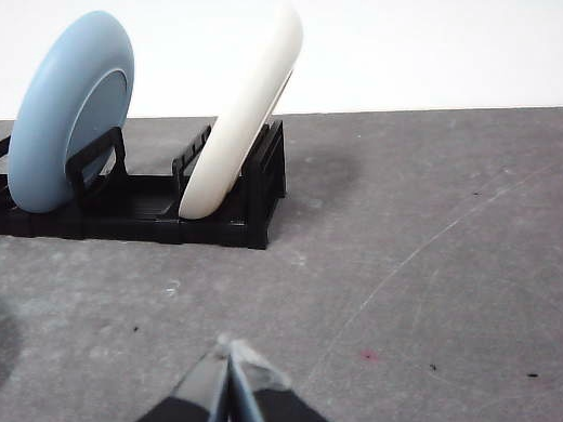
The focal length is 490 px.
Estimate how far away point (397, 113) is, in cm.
70.7
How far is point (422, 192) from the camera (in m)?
0.488
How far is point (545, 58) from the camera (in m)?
0.654
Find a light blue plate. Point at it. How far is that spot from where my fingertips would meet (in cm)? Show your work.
Where the fingertips would meet: pixel (230, 352), depth ≈ 13.4 cm
Light blue plate: pixel (76, 100), depth ≈ 39.3 cm
Forward = object depth − fingertip depth = 39.3 − 13.4 = 25.9 cm
Right of the fingertips ≈ -12.4 cm
Down from the fingertips ≈ -15.3 cm
Straight-line distance = √(forward² + right² + down²) = √(25.9² + (-12.4)² + (-15.3)²) = 32.5 cm
